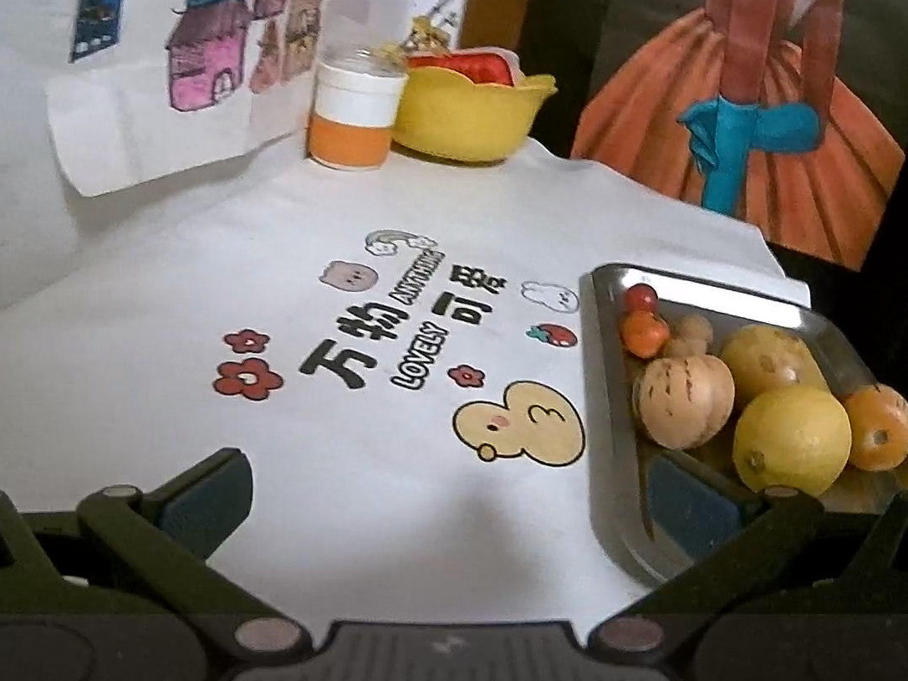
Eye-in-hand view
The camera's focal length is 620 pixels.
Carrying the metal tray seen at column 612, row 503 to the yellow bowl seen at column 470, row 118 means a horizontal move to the left in the frame.
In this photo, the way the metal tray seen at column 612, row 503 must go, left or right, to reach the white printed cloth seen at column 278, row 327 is left.
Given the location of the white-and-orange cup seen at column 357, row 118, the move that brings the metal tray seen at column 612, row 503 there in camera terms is 0.146 meters to the left, 0.244 meters up and 0.306 meters forward.
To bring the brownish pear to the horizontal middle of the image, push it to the left.
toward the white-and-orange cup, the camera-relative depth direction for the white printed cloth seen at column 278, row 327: farther
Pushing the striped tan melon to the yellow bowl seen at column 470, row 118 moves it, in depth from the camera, farther
